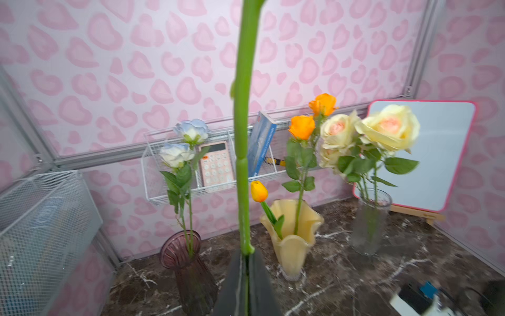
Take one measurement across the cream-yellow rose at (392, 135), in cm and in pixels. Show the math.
Actual size ≈ 6.0 cm
Edge pixels: (380, 112), (400, 149)
Size in the image = √((400 − 380)² + (149 − 112)²) = 42 px
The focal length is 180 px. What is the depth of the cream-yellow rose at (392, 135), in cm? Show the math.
Depth = focal length × actual size ÷ size in the image = 180 × 6.0 ÷ 42 = 25.7 cm
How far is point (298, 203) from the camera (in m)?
0.476
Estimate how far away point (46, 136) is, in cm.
47.5
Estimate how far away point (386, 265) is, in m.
0.532
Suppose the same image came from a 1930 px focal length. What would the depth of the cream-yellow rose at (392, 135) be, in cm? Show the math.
Depth = focal length × actual size ÷ size in the image = 1930 × 6.0 ÷ 42 = 275.7 cm
